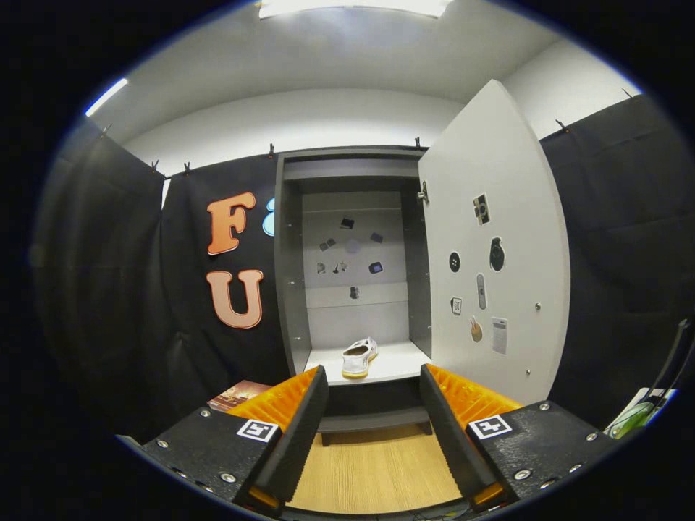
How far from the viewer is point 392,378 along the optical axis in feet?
1.654

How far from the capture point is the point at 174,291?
94.8 cm

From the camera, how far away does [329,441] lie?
1.796 ft

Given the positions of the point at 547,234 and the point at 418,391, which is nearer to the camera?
the point at 547,234

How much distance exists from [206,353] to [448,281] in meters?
1.158

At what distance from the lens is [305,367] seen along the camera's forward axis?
59.8 centimetres

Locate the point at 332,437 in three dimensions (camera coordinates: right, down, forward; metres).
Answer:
(-0.075, 0.669, 0.574)

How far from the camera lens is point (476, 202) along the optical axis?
1.027ft

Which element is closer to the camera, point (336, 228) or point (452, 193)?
point (452, 193)

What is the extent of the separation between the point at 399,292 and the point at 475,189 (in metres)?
0.564

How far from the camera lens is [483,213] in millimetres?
296

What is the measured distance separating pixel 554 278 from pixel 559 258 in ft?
0.079

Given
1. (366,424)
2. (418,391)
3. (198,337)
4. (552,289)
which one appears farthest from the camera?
(198,337)

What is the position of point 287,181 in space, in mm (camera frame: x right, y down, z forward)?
(-156, -228, 555)

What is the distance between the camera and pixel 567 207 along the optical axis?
681 millimetres

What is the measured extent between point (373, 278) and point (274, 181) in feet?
2.232

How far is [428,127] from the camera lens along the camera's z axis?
4.137ft

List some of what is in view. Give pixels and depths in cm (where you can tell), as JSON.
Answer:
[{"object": "shoe cabinet", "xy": [292, 289]}, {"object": "wooden floor", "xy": [375, 469]}, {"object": "white shoe", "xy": [359, 358], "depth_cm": 53.3}, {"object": "cabinet door", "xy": [506, 239], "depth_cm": 24.8}]
